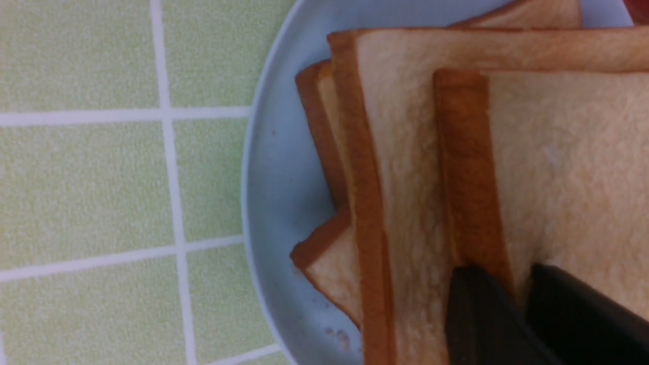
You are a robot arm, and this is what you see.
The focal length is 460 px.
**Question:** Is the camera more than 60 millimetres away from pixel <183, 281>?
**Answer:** yes

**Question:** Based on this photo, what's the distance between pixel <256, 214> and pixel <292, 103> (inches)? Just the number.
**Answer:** 1.5

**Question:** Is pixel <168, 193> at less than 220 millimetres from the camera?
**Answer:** yes

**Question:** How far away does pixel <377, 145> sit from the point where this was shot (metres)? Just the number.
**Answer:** 0.104

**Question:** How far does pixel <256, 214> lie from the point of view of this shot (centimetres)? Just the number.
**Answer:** 13.6

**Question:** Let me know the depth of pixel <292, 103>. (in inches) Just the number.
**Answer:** 5.8

